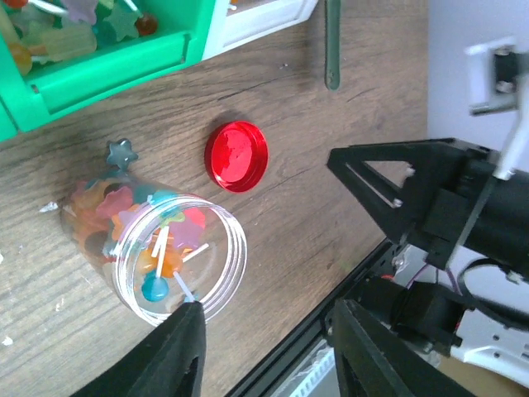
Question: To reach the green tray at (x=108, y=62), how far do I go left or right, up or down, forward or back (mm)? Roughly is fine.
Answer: 88 mm left, 67 mm up and 119 mm forward to reach the green tray at (x=108, y=62).

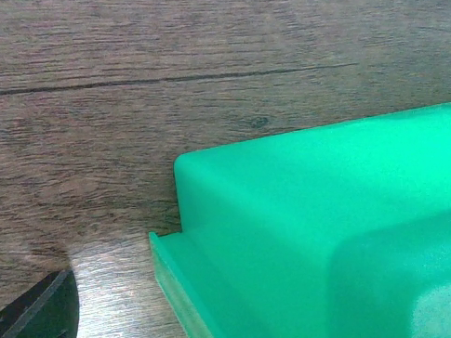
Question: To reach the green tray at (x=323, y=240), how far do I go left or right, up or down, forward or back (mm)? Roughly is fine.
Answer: 20 mm right, 40 mm up and 31 mm back to reach the green tray at (x=323, y=240).

